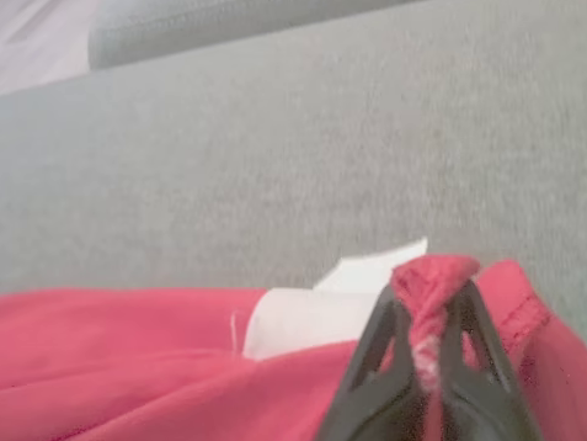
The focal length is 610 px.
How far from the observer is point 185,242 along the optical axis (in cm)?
23.3

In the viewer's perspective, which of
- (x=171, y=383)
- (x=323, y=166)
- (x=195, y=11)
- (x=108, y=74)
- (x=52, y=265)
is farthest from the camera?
(x=195, y=11)

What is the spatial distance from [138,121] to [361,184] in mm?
156

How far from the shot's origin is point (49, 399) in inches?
6.08

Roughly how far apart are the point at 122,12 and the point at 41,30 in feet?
4.638

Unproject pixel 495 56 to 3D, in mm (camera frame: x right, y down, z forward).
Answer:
(85, -71, 250)

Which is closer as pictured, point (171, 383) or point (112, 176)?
point (171, 383)

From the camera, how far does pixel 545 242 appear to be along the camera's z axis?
166 mm

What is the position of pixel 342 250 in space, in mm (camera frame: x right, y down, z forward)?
(16, 10, 197)

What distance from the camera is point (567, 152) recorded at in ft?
0.620

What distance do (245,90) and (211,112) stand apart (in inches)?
0.84

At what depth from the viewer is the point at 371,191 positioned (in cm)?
21.3

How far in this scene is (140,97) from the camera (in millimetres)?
356

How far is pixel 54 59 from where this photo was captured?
1.671 meters

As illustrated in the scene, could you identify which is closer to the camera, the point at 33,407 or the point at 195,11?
the point at 33,407

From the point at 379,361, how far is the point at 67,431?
95 mm

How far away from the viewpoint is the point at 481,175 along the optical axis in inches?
7.73

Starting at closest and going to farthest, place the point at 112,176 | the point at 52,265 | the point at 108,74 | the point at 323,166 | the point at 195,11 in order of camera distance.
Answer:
the point at 323,166 < the point at 52,265 < the point at 112,176 < the point at 108,74 < the point at 195,11

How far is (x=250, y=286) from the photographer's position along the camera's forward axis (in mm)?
202

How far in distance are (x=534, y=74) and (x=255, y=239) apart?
0.126m

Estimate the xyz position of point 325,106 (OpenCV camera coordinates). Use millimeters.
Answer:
(14, -49, 268)

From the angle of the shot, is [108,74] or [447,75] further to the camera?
[108,74]

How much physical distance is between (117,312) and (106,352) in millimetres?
12
